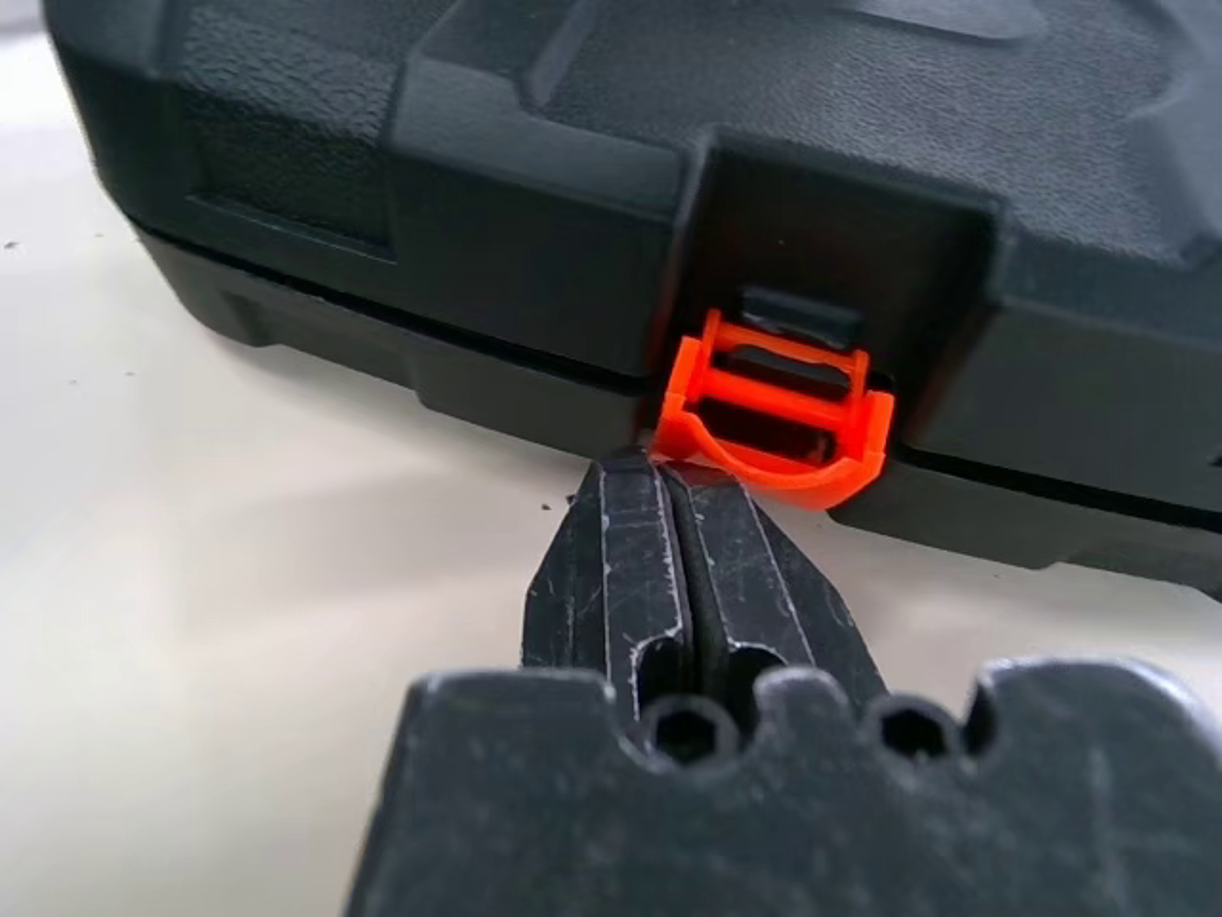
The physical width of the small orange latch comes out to 0.029 m.
